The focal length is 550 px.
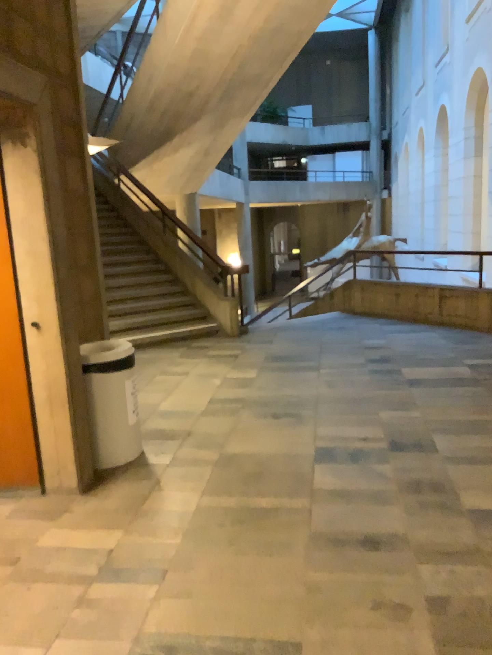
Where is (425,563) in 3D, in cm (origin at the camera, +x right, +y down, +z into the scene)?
(76, 102, 232)

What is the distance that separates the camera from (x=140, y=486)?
3.18m

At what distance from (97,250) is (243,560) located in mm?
2490

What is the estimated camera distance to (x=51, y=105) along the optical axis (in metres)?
2.86

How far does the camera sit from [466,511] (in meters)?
2.69

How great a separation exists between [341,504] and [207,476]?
32.3 inches

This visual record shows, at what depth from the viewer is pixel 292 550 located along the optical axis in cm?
246

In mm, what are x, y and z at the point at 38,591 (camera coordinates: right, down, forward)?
(-855, 1123, 2283)

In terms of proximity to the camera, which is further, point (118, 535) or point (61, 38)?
point (61, 38)

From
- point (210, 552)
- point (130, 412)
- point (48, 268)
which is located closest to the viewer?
point (210, 552)

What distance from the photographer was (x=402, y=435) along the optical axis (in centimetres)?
364

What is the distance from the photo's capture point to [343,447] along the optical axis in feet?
11.5

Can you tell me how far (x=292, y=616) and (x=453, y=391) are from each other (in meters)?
2.86

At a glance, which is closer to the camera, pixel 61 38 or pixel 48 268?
pixel 48 268

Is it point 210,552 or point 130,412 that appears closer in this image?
point 210,552

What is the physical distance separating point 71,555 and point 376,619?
54.1 inches

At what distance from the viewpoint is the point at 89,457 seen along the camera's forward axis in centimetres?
325

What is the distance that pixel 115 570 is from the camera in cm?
239

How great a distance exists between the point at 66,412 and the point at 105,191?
85.1 inches

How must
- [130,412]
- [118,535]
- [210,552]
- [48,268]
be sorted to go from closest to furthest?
[210,552]
[118,535]
[48,268]
[130,412]

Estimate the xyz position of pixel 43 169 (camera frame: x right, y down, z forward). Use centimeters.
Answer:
(-104, -78, 284)

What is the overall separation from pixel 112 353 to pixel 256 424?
3.91ft

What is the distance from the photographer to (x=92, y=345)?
11.4 feet
